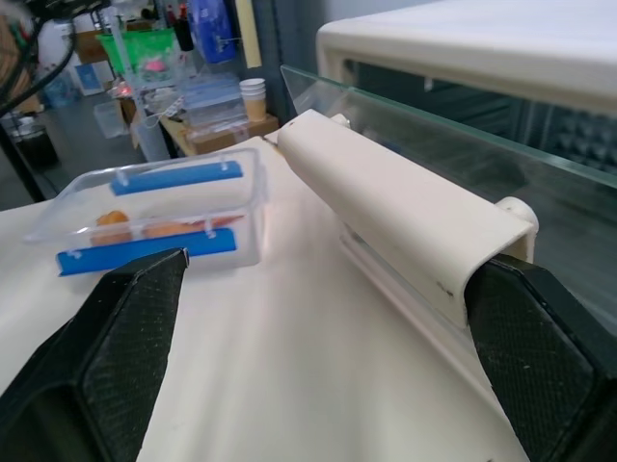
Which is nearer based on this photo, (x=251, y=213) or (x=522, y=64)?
(x=522, y=64)

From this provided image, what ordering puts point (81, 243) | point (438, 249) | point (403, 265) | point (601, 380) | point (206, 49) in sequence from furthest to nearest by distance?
point (206, 49) > point (81, 243) > point (403, 265) > point (438, 249) > point (601, 380)

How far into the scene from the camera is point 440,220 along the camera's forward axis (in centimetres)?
9.8

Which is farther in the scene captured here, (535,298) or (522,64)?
(522,64)

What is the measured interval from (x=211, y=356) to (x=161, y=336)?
0.644 feet

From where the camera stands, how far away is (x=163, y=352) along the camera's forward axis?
0.084m

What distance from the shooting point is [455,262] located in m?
0.088

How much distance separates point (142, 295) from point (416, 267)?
0.225 feet

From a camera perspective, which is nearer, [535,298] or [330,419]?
[535,298]

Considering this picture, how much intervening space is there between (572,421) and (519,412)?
1.3 centimetres

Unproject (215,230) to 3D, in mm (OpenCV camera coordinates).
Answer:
(-70, 1, 308)

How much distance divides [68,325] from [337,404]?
0.192 meters

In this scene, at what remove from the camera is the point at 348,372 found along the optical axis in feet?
0.786

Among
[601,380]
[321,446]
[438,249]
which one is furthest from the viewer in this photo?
[321,446]

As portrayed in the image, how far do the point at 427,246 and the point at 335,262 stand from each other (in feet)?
0.785

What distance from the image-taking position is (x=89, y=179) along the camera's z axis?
40.0 centimetres

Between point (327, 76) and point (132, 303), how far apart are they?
0.220 m

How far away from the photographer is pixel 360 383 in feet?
0.762

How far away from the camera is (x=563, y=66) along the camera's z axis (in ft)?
0.374

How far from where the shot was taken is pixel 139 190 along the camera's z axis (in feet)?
1.356

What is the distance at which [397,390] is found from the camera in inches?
8.84

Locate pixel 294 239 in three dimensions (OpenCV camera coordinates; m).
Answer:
(-0.008, 0.009, 0.372)

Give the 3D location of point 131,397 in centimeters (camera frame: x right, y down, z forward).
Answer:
(-3.1, 3.0, 6.9)
